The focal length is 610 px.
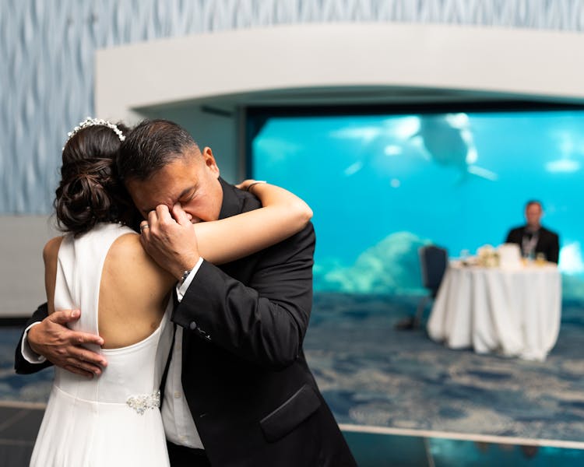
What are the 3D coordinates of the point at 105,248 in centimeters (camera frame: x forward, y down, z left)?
(121, 3, 37)

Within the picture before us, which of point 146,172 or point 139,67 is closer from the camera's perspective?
point 146,172

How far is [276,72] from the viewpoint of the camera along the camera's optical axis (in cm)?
643

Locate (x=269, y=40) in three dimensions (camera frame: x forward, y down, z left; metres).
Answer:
(6.39, -2.03, 0.24)

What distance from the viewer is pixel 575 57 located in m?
6.17

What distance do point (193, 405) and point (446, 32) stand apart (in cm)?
573

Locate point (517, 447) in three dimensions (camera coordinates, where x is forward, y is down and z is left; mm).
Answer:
(3588, 1265, -1334)

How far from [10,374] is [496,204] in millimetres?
7916

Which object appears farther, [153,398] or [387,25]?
[387,25]

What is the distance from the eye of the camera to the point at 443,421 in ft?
13.3

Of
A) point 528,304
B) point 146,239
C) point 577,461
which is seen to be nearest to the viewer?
point 146,239

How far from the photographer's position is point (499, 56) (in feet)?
20.3

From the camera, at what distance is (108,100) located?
6.73m

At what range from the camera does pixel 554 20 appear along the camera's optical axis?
6.25m

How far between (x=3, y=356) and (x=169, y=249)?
526 centimetres

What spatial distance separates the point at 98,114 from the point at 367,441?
481 centimetres

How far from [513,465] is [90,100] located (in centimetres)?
566

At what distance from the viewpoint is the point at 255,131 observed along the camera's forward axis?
10.9 metres

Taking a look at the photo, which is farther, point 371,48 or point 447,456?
point 371,48

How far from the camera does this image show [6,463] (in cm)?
325

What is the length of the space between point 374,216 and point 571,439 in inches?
275

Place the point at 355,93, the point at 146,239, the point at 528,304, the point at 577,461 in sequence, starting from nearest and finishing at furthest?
the point at 146,239 → the point at 577,461 → the point at 528,304 → the point at 355,93

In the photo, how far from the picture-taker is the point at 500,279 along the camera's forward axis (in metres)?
5.80
